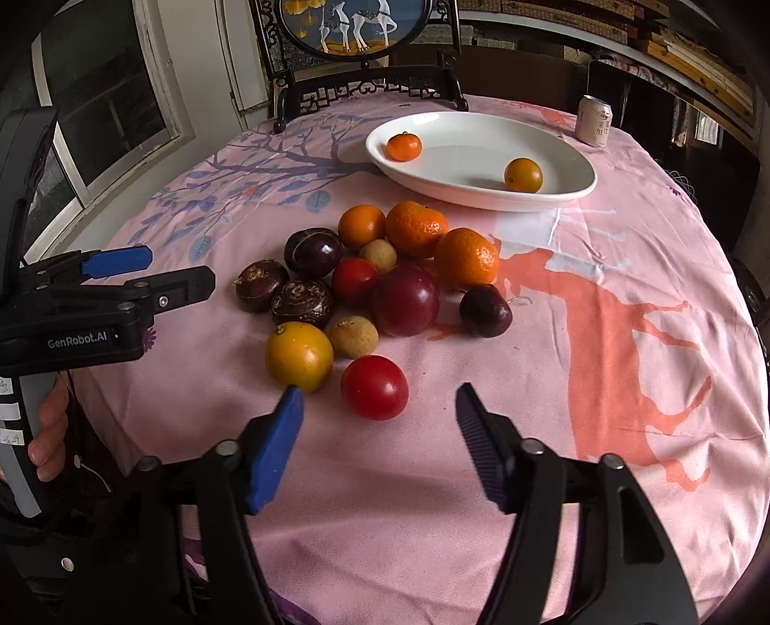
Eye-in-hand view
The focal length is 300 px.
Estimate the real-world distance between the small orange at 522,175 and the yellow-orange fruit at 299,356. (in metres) 0.231
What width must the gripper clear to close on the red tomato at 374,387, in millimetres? 32
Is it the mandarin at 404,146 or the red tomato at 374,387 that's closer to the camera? red tomato
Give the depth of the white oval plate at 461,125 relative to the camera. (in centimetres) 34.2
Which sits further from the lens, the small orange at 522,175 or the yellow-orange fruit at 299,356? small orange
